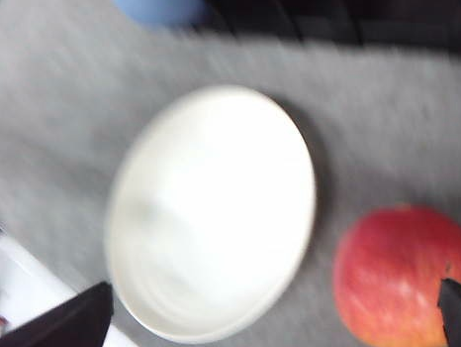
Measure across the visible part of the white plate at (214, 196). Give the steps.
Real span ≈ 20.3 cm
Edge pixels: (152, 331), (268, 98)
Span in the image = √((268 - 152)² + (331 - 98)²) = 260 px
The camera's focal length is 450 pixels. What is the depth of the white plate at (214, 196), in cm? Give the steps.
Distance = focal length × real span / span in the image = 450 × 20.3 / 260 = 35.1 cm
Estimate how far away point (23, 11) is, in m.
0.733
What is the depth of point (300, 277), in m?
0.334
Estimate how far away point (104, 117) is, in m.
0.518
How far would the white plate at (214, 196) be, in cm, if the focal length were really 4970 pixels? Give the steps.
Distance = focal length × real span / span in the image = 4970 × 20.3 / 260 = 388.0 cm
